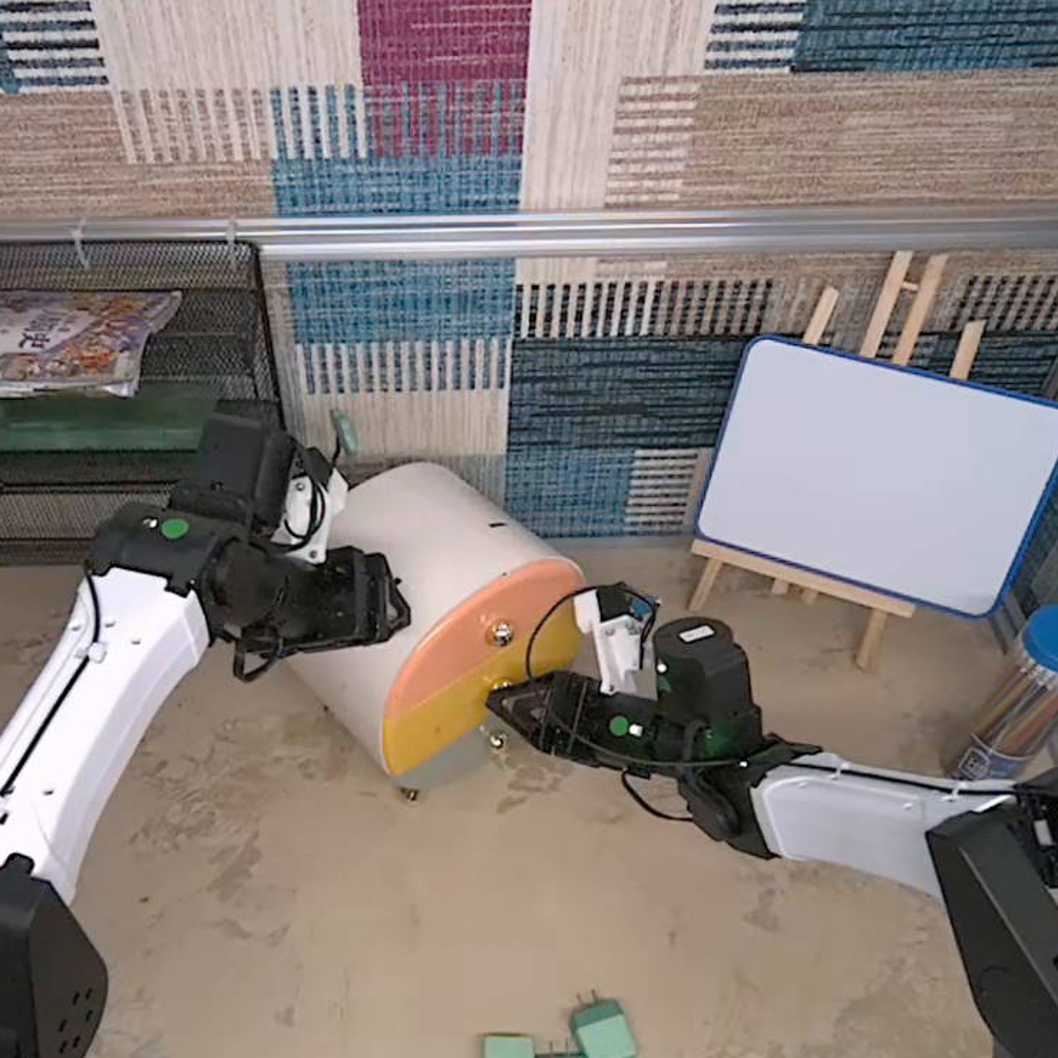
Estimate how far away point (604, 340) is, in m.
1.08
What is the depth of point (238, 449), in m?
0.67
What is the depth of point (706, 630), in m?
0.78
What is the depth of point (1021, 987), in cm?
51.5
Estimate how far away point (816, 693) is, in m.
1.12
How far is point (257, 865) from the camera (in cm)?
99.4
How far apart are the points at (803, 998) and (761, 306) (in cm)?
63.9
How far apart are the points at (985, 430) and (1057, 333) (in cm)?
19.4
